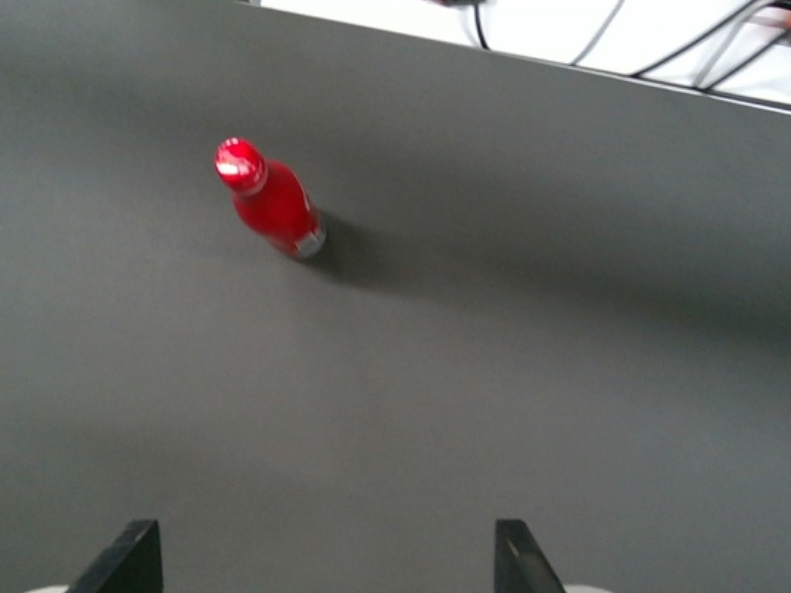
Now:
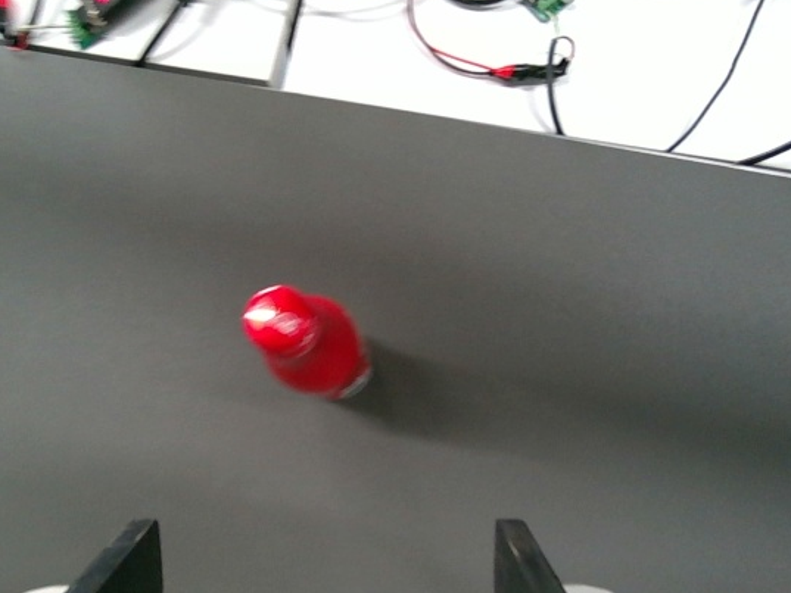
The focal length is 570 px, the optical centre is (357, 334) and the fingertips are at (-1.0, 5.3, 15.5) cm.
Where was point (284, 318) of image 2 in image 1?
[241, 163]
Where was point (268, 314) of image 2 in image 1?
[232, 162]
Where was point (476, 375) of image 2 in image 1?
[408, 241]
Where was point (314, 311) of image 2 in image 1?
[267, 164]
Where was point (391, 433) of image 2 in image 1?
[340, 283]
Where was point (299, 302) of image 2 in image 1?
[255, 156]
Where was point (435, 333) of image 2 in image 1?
[376, 208]
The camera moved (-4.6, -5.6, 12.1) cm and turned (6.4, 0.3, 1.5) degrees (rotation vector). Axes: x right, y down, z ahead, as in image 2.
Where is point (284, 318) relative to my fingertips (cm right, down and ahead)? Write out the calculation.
In image 1: (241, 163)
Lens distortion: small
Without the rotation = (241, 163) rotated by (-6.4, -0.3, -1.5) degrees = (237, 233)
Parallax in y = 233 - 318 = -85 px
Pixels from centre = 233 - 334 = -101 px
Depth = (focal length * move down - pixels from centre * move ahead) / parallax = (570 * (-5.6) - (-101) * 12.1) / (-85) = (-3192 - (-1222.1)) / (-85) = -1969.9 / (-85) = 23.2 cm
Right of the camera = (x - centre x) * depth / focal length = (284 - 357) * 23.2 / 570 = -3.0 cm
Down from the camera = (y - centre y) * depth / focal length = (318 - 334) * 23.2 / 570 = -0.7 cm
Offset = (right, down, depth) - fingertips = (-3.0, -0.7, 23.2) - (-1.0, 5.3, 15.5) = (-2.0, -6.0, 7.7) cm
Is that point where the fingertips would close? no
